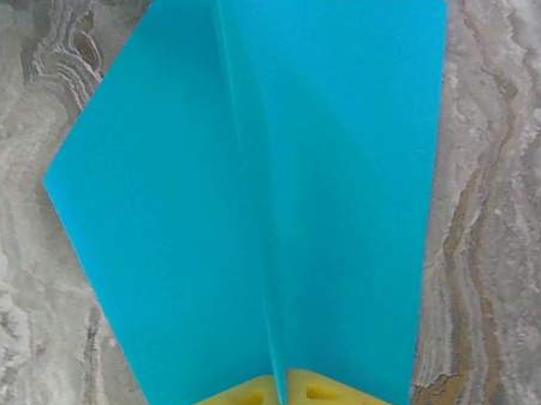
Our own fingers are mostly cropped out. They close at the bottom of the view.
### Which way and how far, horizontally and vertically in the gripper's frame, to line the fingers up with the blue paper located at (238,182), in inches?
0.4 inches to the left, 1.2 inches up

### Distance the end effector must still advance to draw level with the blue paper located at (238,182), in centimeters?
4.3 centimeters

